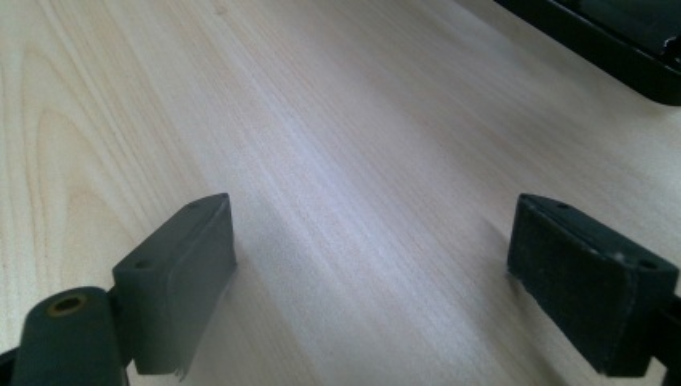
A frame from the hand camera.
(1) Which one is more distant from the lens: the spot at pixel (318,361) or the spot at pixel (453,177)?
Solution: The spot at pixel (453,177)
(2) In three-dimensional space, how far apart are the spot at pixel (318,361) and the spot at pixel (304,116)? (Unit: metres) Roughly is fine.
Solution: About 0.08 metres
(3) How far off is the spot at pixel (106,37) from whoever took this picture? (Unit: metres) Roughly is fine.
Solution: About 0.15 metres
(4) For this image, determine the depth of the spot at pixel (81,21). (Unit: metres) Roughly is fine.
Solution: About 0.16 metres
